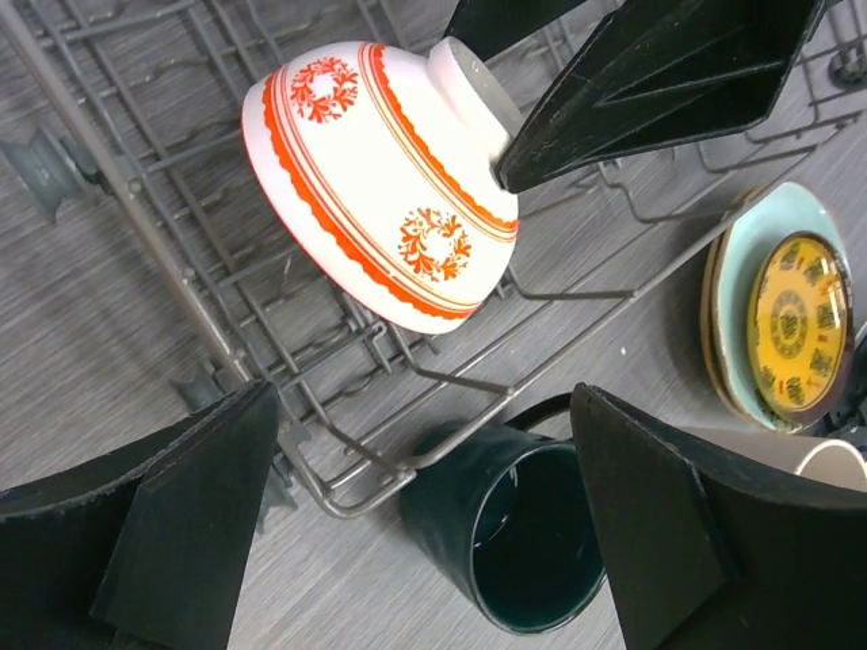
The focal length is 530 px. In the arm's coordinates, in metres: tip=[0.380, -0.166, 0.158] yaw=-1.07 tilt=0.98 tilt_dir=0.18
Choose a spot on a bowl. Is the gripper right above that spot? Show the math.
Bowl: at (379, 190)
Where the gripper would land: (310, 370)
Error right in the picture ≈ -0.011 m, ignoring height (the point only appears right of the landing spot because of the viewpoint)
Error up in the picture ≈ 0.057 m
Picture right, in the arm's axes = (cos(yaw), sin(yaw)) = (cos(-1.07), sin(-1.07)) = (0.480, -0.877)
Picture up, in the arm's axes = (-sin(yaw), cos(yaw)) = (0.877, 0.480)
Move = error right × picture right + error up × picture up = -0.011 × (0.480, -0.877) + 0.057 × (0.877, 0.480) = (0.045, 0.037) m
New position = tip + move = (0.380, -0.166) + (0.045, 0.037) = (0.425, -0.129) m
Length of the move = √(0.045² + 0.037²) = 0.058 m
Lined up (within 0.02 m)? 0.058 ≥ 0.02, so no
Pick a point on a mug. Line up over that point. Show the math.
Mug: at (522, 542)
Where the gripper would land: (310, 370)
Error right in the picture ≈ 0.118 m
Error up in the picture ≈ -0.100 m
Picture right, in the arm's axes = (cos(yaw), sin(yaw)) = (cos(-1.07), sin(-1.07)) = (0.480, -0.877)
Picture up, in the arm's axes = (-sin(yaw), cos(yaw)) = (0.877, 0.480)
Move = error right × picture right + error up × picture up = 0.118 × (0.480, -0.877) + (-0.100) × (0.877, 0.480) = (-0.031, -0.151) m
New position = tip + move = (0.380, -0.166) + (-0.031, -0.151) = (0.349, -0.317) m
Length of the move = √((-0.031)² + (-0.151)²) = 0.154 m
Lined up to begin with (within 0.02 m)? 0.154 ≥ 0.02, so no
